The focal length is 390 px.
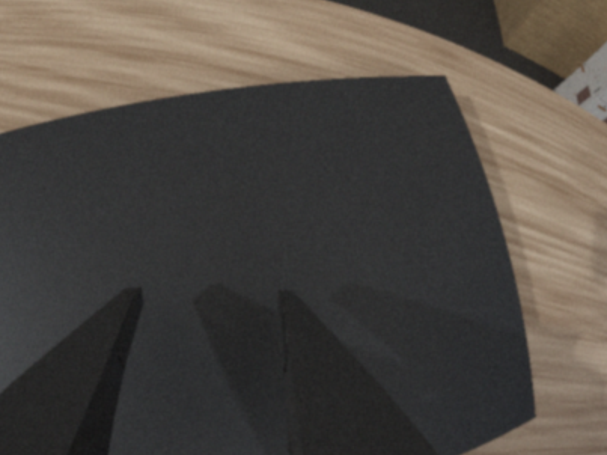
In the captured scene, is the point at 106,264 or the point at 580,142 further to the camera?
the point at 580,142

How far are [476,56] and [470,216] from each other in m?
0.119

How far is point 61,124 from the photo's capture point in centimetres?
12.7

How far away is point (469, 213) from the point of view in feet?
0.487

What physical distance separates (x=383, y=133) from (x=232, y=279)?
82 mm

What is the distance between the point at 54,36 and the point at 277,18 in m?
0.122

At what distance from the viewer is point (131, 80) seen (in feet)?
0.525

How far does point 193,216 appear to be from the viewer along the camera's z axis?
0.127 m

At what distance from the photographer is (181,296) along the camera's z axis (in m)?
0.120

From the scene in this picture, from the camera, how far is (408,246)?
13.9 cm

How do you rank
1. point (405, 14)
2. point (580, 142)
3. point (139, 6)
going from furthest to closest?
point (405, 14), point (580, 142), point (139, 6)

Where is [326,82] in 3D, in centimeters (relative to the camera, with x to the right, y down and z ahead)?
(1.0, -5.9, 15.2)

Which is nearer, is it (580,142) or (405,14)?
(580,142)

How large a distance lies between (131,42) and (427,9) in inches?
54.15

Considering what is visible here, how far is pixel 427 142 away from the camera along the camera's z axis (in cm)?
15.3

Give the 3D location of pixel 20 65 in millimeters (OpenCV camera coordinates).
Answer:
(-145, -87, 152)

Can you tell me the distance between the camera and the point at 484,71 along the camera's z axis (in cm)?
20.3
